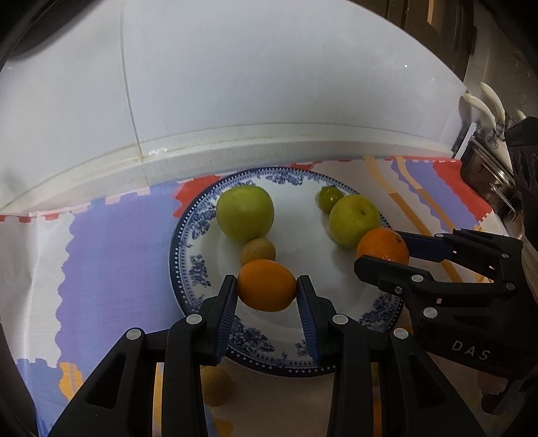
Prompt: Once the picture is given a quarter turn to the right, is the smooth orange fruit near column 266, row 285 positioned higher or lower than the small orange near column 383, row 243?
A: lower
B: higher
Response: B

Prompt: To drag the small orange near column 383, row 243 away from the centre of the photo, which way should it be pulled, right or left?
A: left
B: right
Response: B

